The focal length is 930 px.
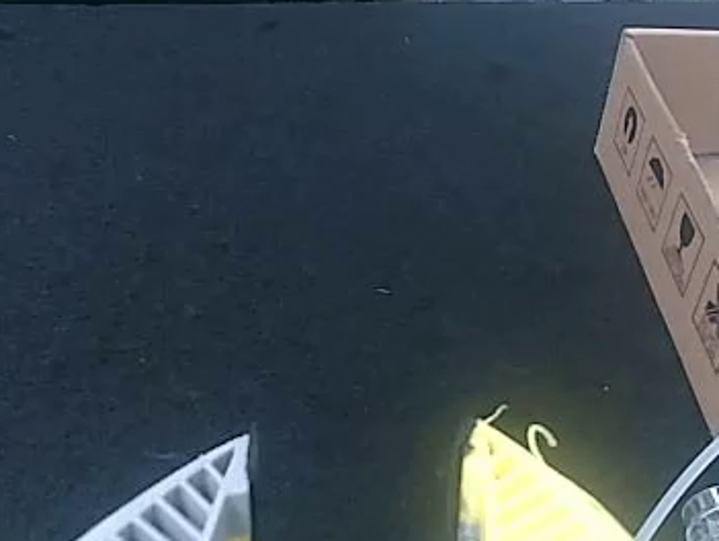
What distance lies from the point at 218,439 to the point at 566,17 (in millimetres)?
321

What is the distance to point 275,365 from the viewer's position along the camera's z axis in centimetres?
29.4

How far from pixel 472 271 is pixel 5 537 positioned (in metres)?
0.175

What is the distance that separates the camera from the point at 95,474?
0.848 feet

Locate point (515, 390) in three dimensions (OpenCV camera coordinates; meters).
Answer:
(0.049, 0.038, 0.292)

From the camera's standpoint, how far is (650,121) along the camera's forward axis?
0.352 m

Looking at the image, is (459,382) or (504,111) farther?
(504,111)

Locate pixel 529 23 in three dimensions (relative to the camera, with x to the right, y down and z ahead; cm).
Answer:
(8.8, -12.8, 48.5)

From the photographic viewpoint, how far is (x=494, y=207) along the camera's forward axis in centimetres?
36.3

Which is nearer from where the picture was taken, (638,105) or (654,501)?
(654,501)

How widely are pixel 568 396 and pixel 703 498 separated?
5.3 centimetres

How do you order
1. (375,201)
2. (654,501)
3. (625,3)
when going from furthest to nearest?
(625,3) > (375,201) > (654,501)

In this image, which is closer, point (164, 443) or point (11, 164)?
point (164, 443)

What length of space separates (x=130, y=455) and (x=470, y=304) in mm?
125

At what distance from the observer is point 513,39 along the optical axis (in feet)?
1.542

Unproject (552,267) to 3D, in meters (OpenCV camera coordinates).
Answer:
(0.070, -0.001, 0.338)

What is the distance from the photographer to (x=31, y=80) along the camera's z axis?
419mm

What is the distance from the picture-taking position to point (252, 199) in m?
0.361

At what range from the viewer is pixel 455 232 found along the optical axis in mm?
350

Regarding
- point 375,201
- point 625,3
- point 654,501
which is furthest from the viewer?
point 625,3

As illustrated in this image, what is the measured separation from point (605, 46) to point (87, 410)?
31.9 centimetres

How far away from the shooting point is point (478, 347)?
0.998 ft

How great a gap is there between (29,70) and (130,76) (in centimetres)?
4.5
